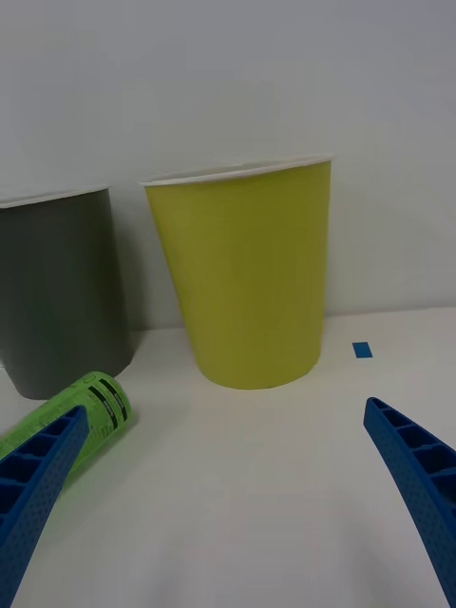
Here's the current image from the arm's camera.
the surface at (x=406, y=107) vs the surface at (x=157, y=531) nearer ... the surface at (x=157, y=531)
distance from camera to the surface at (x=21, y=206) ... 35 centimetres
the surface at (x=406, y=107)–the surface at (x=21, y=206) distance ... 44 centimetres
farthest of the surface at (x=75, y=182) and the surface at (x=189, y=56) ... the surface at (x=75, y=182)
the surface at (x=287, y=398) z-depth ... 39 centimetres
